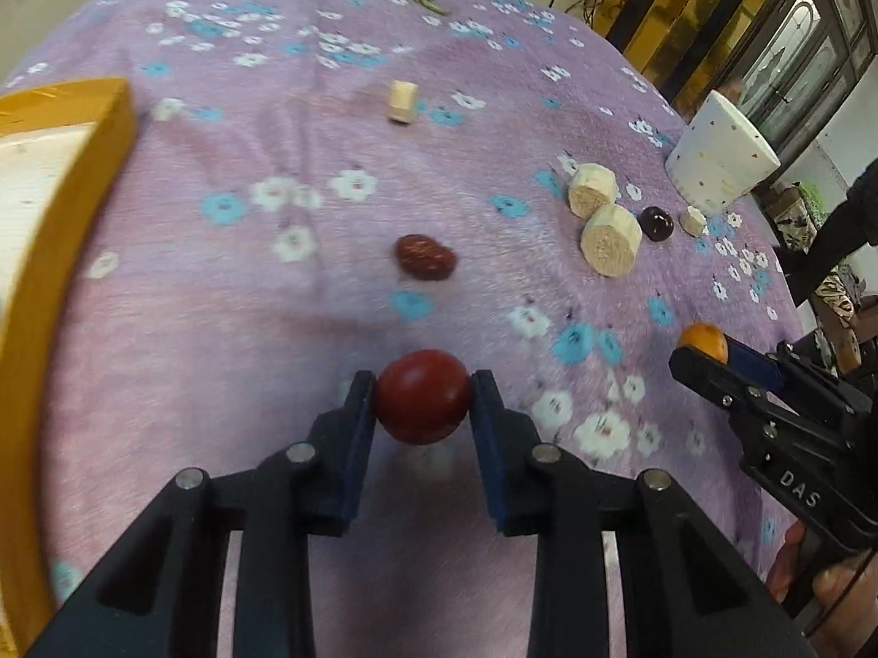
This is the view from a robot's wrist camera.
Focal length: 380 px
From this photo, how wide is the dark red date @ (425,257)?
Just about 0.021 metres.
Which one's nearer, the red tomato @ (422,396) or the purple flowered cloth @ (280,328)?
Should be the red tomato.
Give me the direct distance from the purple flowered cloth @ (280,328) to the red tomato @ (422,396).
About 0.075 metres apart.
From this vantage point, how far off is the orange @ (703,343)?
Around 0.144 metres.
